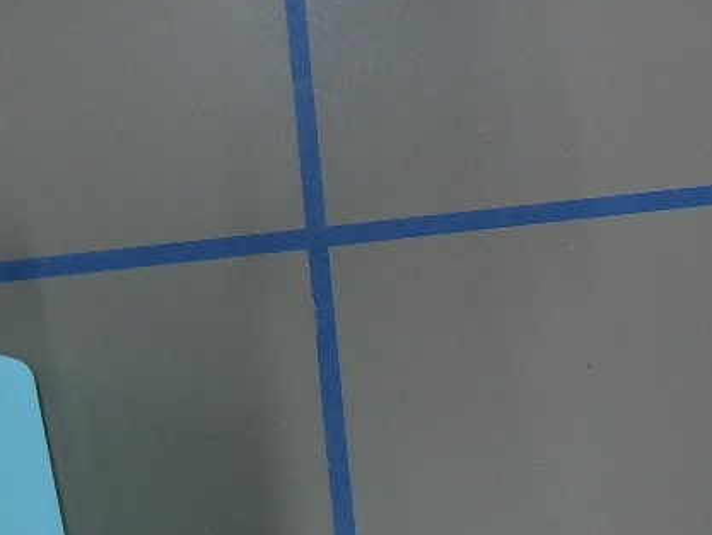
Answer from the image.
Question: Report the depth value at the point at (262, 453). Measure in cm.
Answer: Depth: 38.4 centimeters.

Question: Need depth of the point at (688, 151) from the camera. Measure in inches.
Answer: Around 15.4 inches.

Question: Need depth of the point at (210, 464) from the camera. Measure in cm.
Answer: About 38.5 centimeters from the camera.

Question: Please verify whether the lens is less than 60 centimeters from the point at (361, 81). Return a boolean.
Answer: True

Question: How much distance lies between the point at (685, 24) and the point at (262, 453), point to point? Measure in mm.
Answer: I get 307 millimeters.

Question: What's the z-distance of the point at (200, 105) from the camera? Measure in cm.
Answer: Roughly 40.7 centimeters from the viewpoint.

